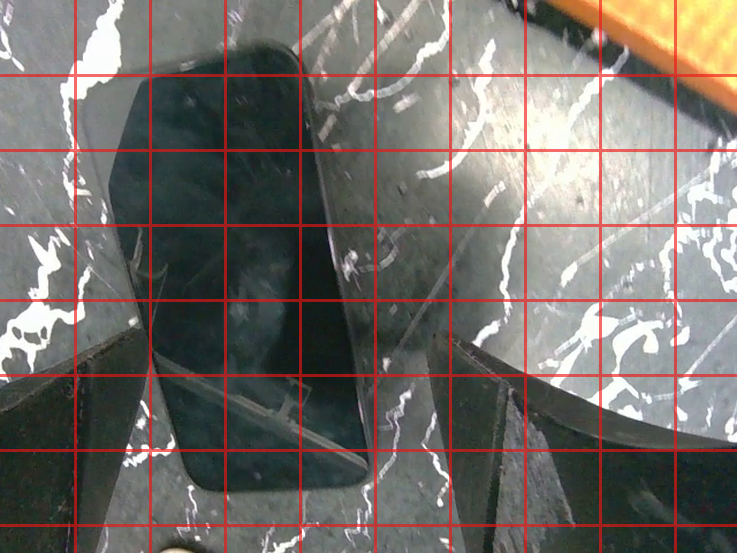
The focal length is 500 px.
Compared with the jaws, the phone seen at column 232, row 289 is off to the left.
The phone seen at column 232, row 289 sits 16.3 cm from the camera.
